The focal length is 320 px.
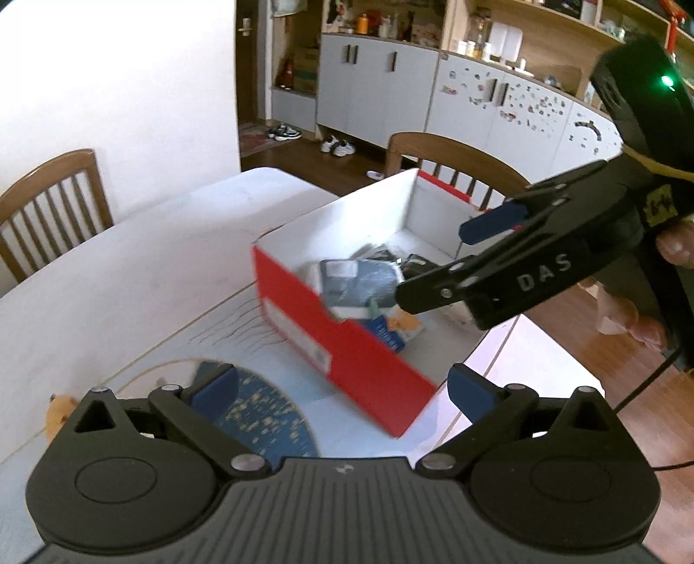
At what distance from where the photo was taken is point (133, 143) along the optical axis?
2.861 feet

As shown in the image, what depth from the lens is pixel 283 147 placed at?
2.47 metres

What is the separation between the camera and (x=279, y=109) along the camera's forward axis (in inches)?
104.37

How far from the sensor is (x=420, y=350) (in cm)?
34.9

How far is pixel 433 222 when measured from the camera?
0.46 metres

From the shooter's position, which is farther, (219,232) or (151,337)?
(219,232)

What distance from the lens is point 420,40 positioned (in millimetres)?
1599

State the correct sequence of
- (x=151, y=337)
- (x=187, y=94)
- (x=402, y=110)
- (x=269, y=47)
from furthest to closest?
1. (x=269, y=47)
2. (x=402, y=110)
3. (x=187, y=94)
4. (x=151, y=337)

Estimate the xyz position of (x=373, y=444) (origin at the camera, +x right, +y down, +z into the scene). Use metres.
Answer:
(0.027, 0.143, 0.277)

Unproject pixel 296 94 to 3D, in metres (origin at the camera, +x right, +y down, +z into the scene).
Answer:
(-0.408, -1.682, 2.407)

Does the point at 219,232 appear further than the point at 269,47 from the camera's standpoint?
No

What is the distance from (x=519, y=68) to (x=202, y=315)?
2069 millimetres

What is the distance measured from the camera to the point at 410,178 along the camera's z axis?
433mm

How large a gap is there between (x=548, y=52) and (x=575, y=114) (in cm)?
51.7

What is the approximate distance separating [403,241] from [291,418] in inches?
12.07

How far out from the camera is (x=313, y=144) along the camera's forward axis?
2.54 metres

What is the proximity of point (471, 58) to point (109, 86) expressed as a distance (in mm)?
1764

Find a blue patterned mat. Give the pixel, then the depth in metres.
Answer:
[265,417], 0.287 metres
